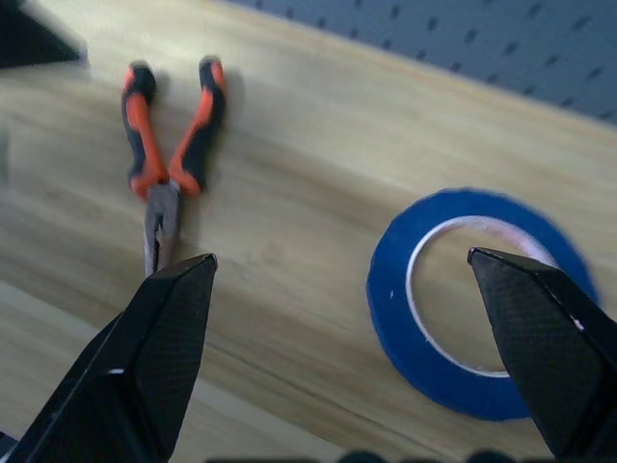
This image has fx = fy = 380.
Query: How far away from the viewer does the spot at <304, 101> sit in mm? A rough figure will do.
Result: ~246 mm
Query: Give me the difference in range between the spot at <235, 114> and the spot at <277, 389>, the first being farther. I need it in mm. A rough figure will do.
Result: ~64 mm
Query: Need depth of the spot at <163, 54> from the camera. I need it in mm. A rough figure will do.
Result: ~255 mm
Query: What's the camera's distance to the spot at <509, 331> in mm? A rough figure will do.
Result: ~86 mm
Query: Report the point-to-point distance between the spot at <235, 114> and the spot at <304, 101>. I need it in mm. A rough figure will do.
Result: ~45 mm
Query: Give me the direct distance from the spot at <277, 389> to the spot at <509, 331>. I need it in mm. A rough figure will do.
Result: ~118 mm
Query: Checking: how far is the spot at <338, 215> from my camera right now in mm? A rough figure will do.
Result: ~214 mm
